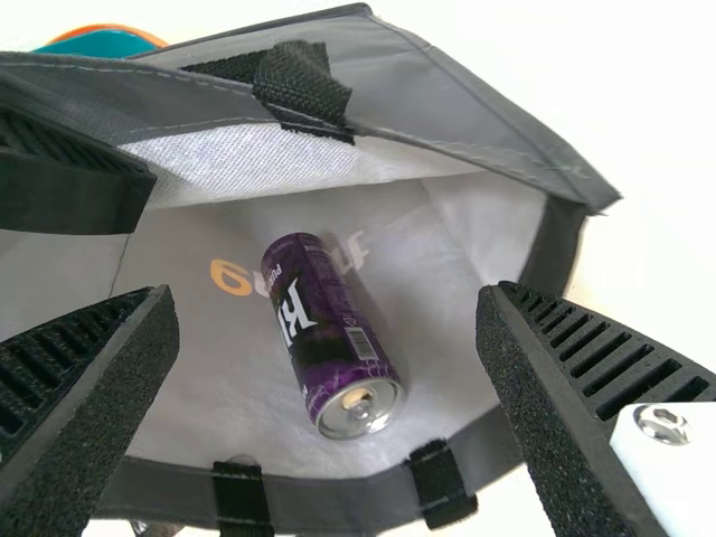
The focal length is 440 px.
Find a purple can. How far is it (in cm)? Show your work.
Location: (331, 335)
Opposite edges: (289, 355), (363, 318)
Apparent span = sqrt((363 - 289)^2 + (355 - 318)^2) = 83 px
True span: about 5.2 cm
Depth = focal length * true span / apparent span = 440 * 5.2 / 83 = 27.6 cm
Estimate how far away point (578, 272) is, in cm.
36.7
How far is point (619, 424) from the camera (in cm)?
6.3
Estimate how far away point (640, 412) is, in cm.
6.3
